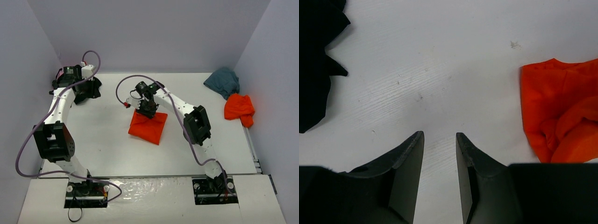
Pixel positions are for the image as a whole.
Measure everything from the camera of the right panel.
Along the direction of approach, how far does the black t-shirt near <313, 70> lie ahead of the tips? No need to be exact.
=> 114 mm.
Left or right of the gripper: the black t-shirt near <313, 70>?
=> Left.
